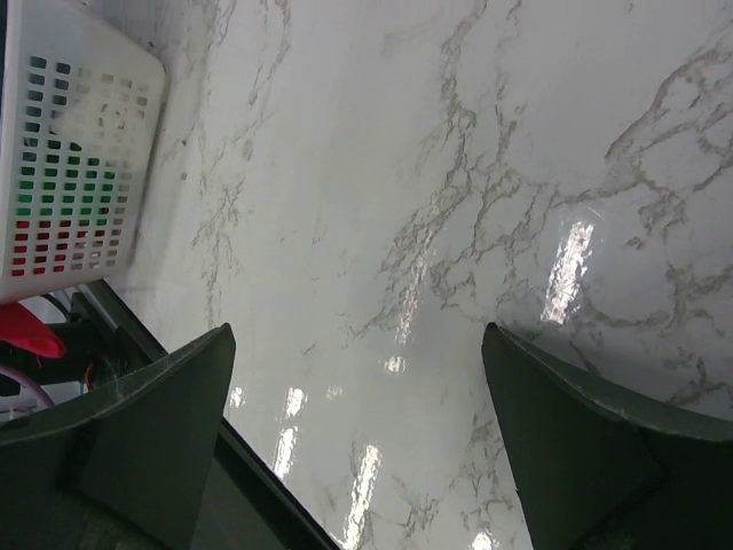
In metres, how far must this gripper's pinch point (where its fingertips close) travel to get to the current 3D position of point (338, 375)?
0.067

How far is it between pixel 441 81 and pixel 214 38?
0.679ft

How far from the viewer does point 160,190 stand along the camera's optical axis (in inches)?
14.51

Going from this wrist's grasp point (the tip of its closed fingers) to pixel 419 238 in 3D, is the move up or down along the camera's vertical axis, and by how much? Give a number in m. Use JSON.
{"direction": "up", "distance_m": 0.035}

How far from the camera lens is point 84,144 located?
0.323m

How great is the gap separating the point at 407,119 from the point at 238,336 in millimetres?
168

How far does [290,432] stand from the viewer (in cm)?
23.7

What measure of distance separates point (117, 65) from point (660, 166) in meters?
0.343

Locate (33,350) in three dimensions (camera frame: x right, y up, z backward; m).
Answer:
(-0.275, -0.062, -0.369)

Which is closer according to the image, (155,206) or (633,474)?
(633,474)

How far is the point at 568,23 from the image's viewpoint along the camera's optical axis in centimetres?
13.6

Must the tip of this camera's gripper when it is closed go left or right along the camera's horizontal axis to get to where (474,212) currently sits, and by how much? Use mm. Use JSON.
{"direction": "right", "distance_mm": 41}

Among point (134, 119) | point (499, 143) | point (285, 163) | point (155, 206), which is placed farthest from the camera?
point (155, 206)

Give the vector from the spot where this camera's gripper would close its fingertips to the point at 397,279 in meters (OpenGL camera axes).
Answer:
(0.016, 0.020, -0.035)

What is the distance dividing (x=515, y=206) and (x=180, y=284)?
0.271m

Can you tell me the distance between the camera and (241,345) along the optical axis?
27.4 centimetres

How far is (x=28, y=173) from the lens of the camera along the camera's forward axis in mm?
304

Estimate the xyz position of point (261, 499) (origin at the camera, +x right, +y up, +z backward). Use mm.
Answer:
(-59, -129, -257)

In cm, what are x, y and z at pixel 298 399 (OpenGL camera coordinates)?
(-3.4, -6.4, -23.2)

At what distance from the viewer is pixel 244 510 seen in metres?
0.267

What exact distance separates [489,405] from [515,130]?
9.3 centimetres

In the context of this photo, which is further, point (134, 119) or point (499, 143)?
point (134, 119)

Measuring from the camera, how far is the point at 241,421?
27.3 centimetres

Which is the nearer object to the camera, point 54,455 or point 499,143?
point 54,455

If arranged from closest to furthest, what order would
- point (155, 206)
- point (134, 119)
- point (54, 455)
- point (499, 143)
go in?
point (54, 455), point (499, 143), point (134, 119), point (155, 206)

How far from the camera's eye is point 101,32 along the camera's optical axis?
0.988 feet
